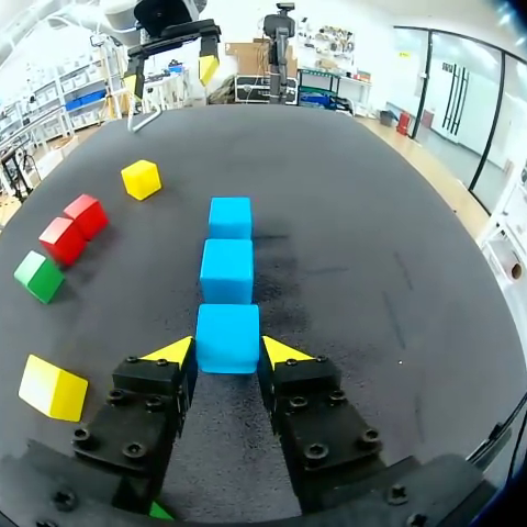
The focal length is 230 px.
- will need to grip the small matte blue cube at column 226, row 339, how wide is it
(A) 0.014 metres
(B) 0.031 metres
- B
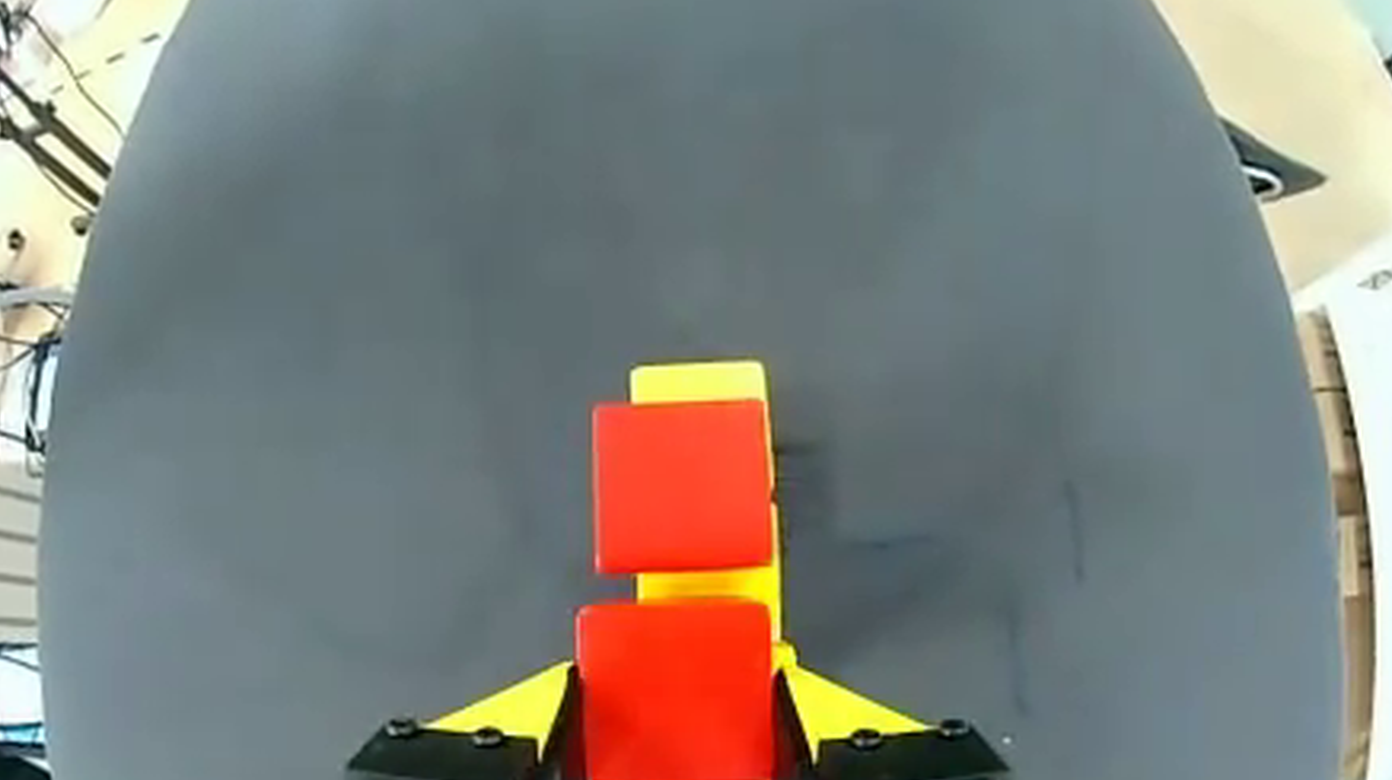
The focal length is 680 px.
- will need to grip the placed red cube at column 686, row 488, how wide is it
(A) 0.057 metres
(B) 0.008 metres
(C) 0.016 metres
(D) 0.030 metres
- D
